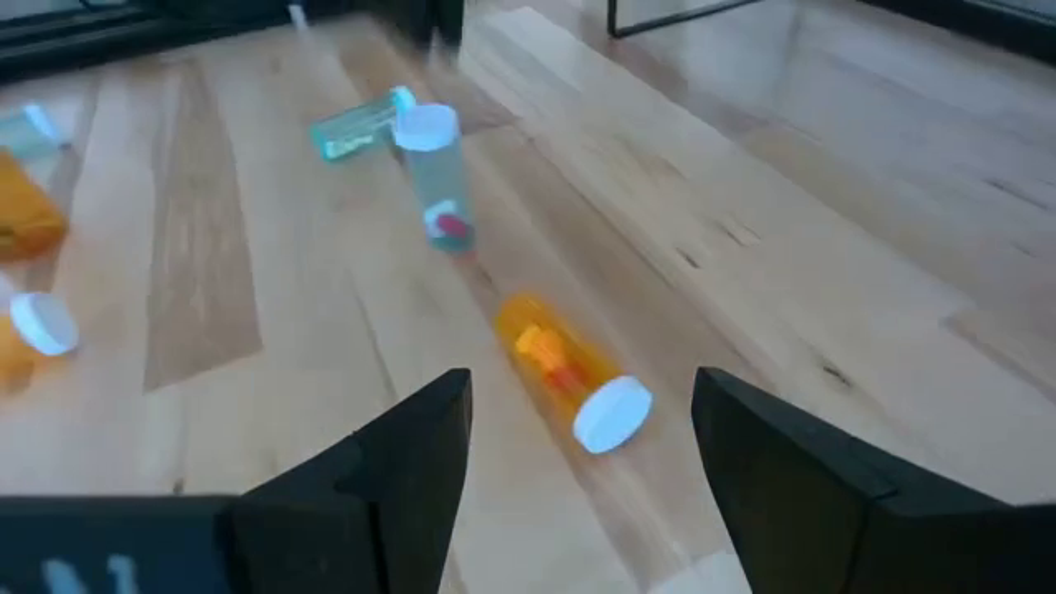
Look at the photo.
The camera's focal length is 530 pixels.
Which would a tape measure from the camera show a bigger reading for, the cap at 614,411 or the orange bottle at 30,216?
the orange bottle
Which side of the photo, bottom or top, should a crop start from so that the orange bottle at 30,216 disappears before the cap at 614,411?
top
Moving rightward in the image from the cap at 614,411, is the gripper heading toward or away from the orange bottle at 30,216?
away from
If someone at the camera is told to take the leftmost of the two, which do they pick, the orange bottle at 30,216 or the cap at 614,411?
the orange bottle
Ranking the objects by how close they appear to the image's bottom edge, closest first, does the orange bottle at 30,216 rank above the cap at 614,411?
no
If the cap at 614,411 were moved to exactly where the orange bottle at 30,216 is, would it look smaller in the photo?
yes
